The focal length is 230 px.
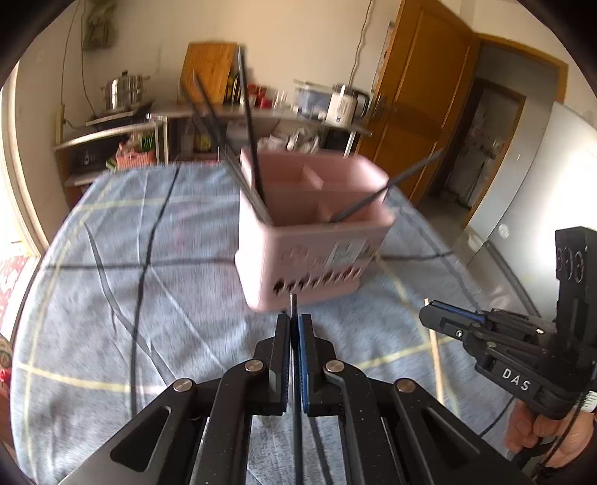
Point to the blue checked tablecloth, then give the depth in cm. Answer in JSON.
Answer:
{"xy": [150, 284], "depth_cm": 22.7}

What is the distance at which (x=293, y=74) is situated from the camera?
3.728ft

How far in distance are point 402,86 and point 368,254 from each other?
4.662ft

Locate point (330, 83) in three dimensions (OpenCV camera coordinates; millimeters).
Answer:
(240, -1228, 1221)

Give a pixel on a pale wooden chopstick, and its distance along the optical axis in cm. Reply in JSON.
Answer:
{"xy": [435, 357], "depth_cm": 23.1}

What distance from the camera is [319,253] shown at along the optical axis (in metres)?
0.210

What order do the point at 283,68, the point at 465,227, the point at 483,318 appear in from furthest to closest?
the point at 465,227 → the point at 283,68 → the point at 483,318

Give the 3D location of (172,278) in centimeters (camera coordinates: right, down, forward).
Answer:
(-14.4, 2.0, 24.1)

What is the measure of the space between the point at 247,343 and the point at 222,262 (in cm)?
11.1

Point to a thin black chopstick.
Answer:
(294, 309)

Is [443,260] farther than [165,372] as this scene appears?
Yes

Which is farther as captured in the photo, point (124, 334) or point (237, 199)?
point (237, 199)

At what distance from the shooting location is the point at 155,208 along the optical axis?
1.061 feet

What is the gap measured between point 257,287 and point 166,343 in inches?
4.30

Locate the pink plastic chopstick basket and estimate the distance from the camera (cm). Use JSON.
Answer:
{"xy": [313, 231], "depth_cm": 18.3}

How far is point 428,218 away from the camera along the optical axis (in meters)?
2.208

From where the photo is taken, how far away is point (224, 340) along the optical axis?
0.676 feet

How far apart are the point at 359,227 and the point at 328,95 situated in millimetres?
1299

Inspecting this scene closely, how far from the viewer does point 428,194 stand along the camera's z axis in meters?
2.707

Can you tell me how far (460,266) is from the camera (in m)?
0.379

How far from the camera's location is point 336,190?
0.219 m
